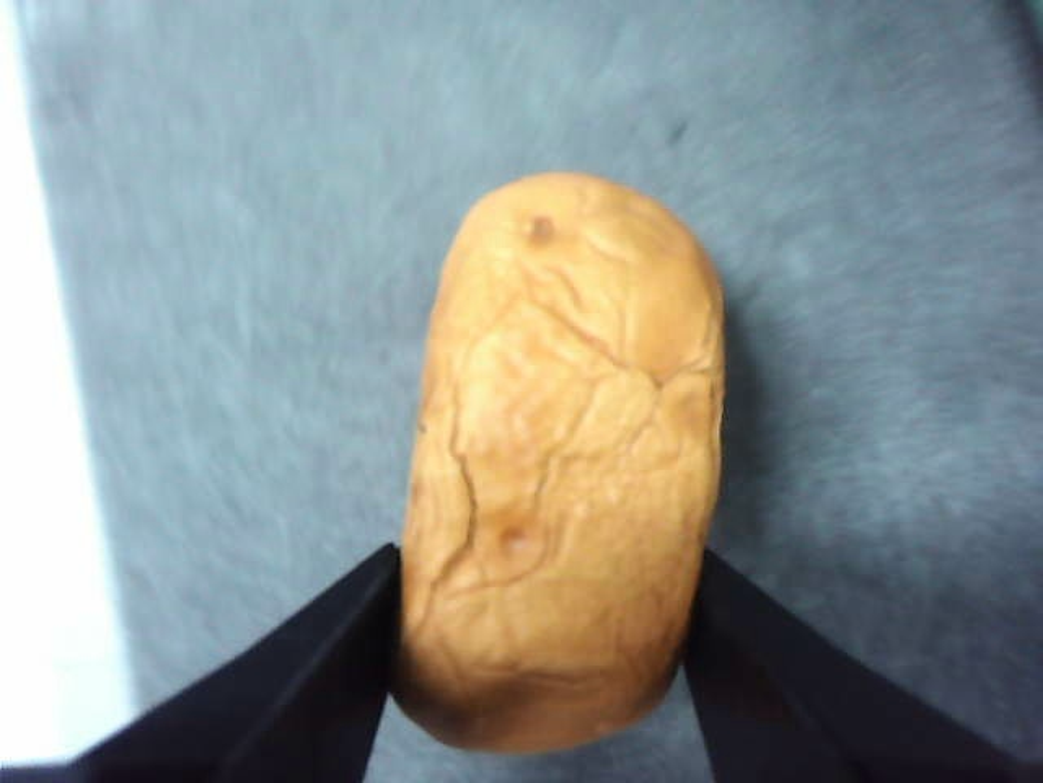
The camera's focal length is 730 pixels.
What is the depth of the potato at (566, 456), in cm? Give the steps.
True size ~ 8.0 cm
Edge pixels: (530, 750), (601, 180)
Size in the image = sqrt((601 - 530)**2 + (750 - 180)**2) = 574 px
Distance = focal length * true size / size in the image = 730 * 8.0 / 574 = 10.2 cm
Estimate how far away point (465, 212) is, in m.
0.16
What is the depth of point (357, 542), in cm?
15.1
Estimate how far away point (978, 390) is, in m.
0.15
